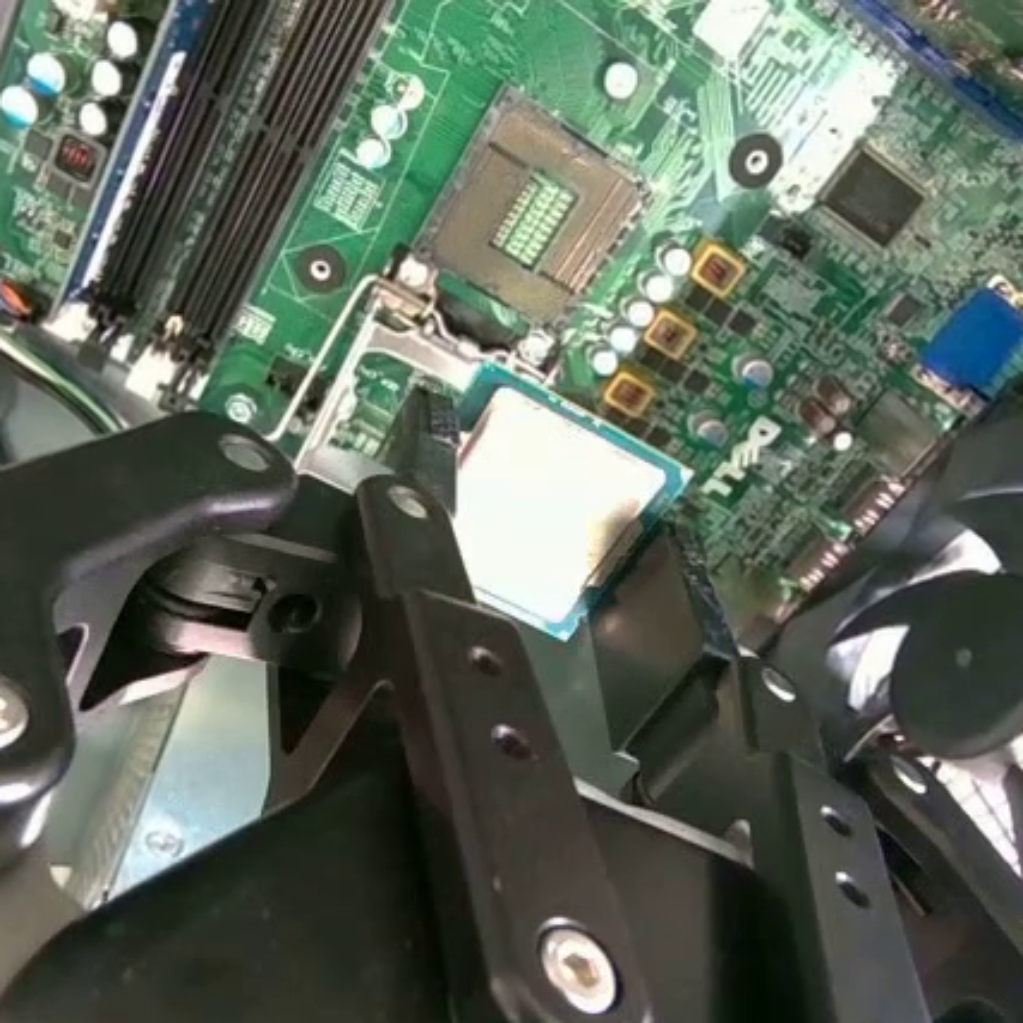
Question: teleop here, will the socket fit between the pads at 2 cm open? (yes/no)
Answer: No

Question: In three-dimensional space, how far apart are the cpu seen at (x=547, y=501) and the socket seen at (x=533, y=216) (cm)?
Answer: Best guess: 10.2 cm.

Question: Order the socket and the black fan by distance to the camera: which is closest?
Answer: That would be the black fan.

